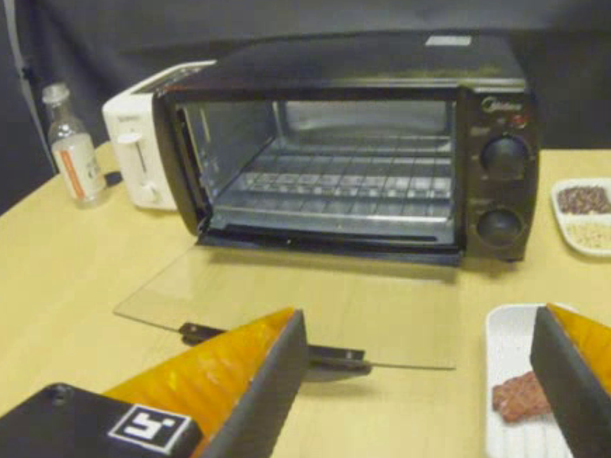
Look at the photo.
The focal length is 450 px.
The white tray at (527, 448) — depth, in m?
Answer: The depth is 0.235 m.
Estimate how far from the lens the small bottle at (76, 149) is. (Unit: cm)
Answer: 56.8 cm from the camera.
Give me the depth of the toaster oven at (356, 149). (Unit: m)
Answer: It's roughly 0.564 m from the lens.
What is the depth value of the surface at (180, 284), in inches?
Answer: 17.8 in from the camera.
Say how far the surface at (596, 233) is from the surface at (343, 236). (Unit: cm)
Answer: Roughly 25.3 cm.
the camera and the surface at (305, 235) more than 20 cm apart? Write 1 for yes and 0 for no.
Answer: 1
